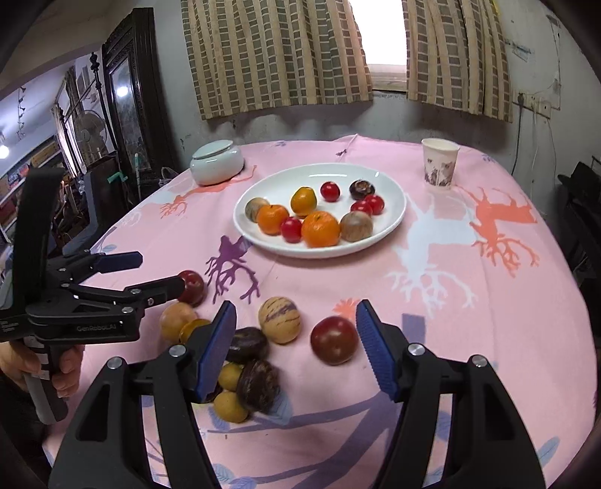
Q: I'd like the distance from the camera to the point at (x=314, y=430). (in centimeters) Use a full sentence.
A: From where the picture was taken, the point at (x=314, y=430) is about 13.4 centimeters away.
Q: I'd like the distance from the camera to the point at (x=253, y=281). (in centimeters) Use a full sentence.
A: The camera is separated from the point at (x=253, y=281) by 25.8 centimeters.
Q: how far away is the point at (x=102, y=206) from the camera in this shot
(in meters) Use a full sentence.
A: Seen from the camera, the point at (x=102, y=206) lies at a depth of 1.386 meters.
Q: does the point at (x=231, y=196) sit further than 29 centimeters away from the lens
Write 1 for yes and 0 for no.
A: 1
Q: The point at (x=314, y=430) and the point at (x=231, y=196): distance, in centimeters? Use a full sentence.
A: Taking depth into account, the point at (x=314, y=430) and the point at (x=231, y=196) are 40.6 centimeters apart.
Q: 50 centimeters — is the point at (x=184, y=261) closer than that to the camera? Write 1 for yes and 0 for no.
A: 1
